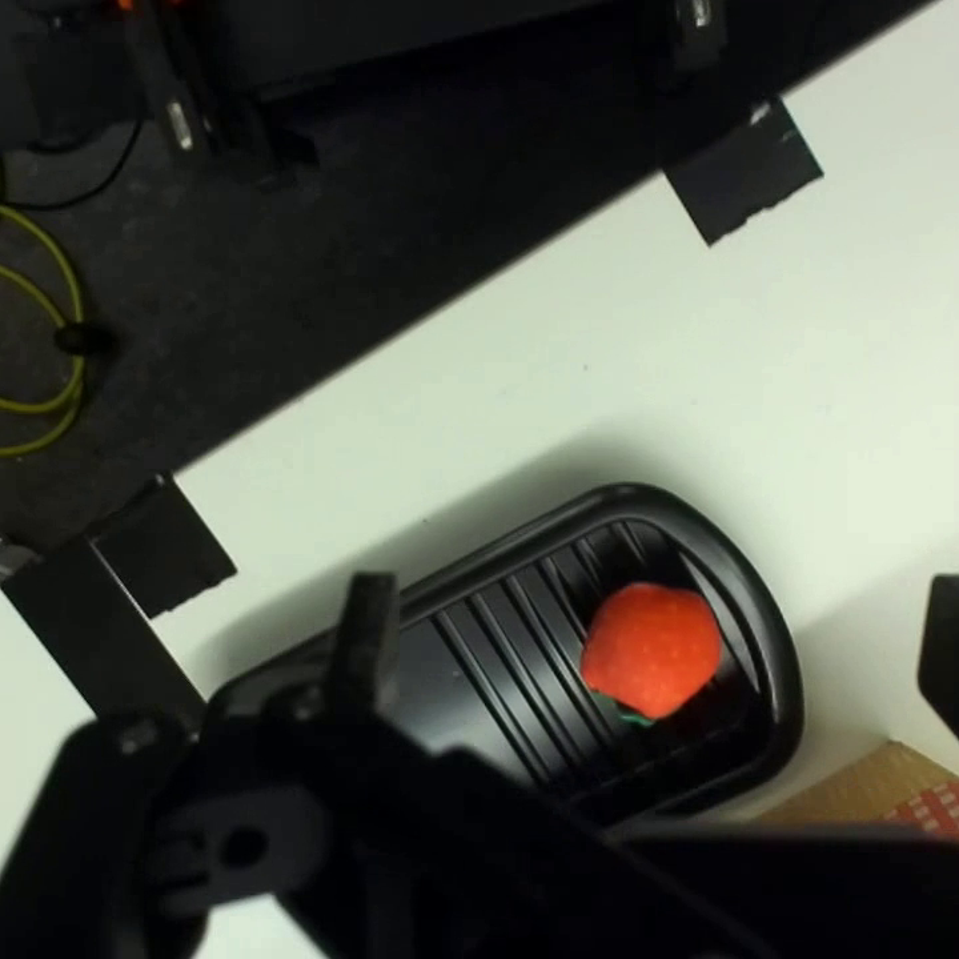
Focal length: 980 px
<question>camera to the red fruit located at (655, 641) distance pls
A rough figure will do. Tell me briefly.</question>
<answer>Looking through the camera, the red fruit located at (655, 641) is about 38 centimetres away.</answer>
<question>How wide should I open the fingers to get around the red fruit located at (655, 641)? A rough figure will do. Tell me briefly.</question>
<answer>Edge to edge, the red fruit located at (655, 641) spans 5 centimetres.</answer>
